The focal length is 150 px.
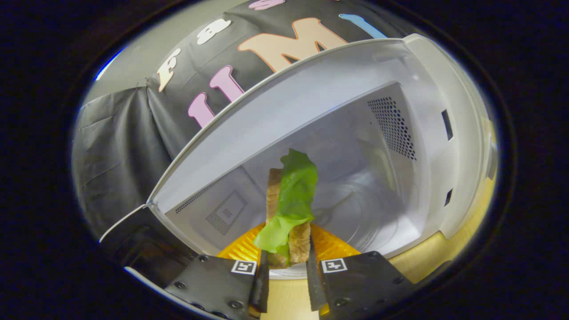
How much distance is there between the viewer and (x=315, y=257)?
0.248 ft

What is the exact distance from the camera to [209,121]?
1.524 feet

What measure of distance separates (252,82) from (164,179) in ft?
1.413

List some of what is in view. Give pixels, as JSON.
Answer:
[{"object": "sandwich", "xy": [290, 209]}]

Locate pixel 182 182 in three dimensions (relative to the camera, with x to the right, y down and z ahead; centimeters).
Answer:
(-8.4, 1.7, 9.2)

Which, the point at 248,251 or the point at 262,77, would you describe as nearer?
the point at 248,251

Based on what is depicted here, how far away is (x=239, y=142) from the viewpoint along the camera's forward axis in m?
0.071

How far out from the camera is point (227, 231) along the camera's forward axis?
0.697 feet

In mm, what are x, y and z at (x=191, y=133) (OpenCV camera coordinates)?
(-411, -146, 505)

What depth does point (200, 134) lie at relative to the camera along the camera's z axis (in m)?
0.071

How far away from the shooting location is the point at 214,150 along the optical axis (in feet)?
0.246

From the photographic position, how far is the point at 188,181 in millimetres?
90

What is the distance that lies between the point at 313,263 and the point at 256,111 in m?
0.105

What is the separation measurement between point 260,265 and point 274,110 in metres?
0.102

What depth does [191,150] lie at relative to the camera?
0.077m

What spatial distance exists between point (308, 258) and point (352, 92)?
0.375 ft

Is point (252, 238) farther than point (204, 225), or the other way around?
point (204, 225)

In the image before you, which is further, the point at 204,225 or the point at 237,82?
the point at 237,82
